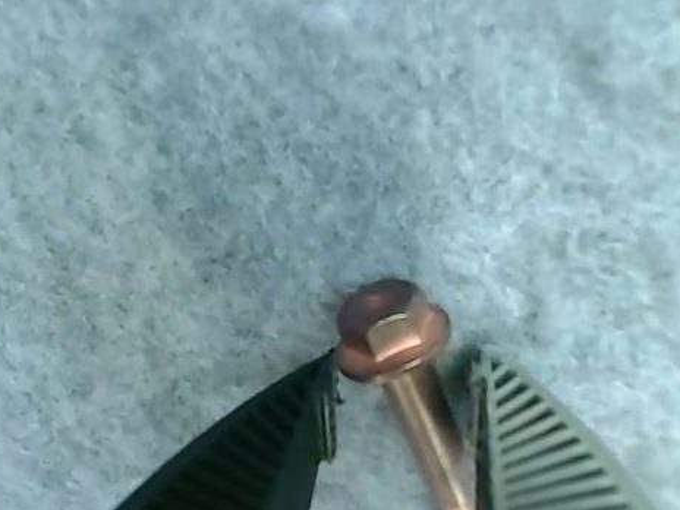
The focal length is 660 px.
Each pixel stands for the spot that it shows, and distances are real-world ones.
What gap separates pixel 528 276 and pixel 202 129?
6.0cm

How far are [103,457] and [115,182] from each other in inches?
3.07

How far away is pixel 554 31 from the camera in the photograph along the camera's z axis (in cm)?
8.7

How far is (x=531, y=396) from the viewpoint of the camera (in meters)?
0.104

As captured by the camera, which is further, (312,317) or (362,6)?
(312,317)

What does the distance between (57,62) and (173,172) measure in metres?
0.028

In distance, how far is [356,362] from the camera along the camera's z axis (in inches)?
4.44

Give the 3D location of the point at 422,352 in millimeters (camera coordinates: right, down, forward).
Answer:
(14, 16, 110)

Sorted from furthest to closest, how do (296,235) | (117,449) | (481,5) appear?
(117,449)
(296,235)
(481,5)

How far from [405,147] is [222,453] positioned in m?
0.055

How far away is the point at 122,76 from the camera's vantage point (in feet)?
0.383

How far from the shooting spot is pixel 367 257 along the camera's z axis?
11.3cm

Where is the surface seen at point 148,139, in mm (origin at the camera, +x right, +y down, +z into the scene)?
(-34, -20, 120)

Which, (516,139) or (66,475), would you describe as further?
(66,475)

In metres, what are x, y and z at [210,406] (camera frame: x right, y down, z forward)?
(-0.028, 0.033, 0.144)

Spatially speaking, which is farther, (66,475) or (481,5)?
(66,475)

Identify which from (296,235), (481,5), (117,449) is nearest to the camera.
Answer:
(481,5)

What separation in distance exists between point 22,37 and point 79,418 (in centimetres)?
9.0

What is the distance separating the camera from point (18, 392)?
0.556 ft

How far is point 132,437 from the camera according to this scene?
0.522 ft

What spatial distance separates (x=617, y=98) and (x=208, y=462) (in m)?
0.078

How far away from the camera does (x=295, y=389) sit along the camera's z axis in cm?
11.7

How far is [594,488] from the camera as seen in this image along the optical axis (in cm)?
8.6
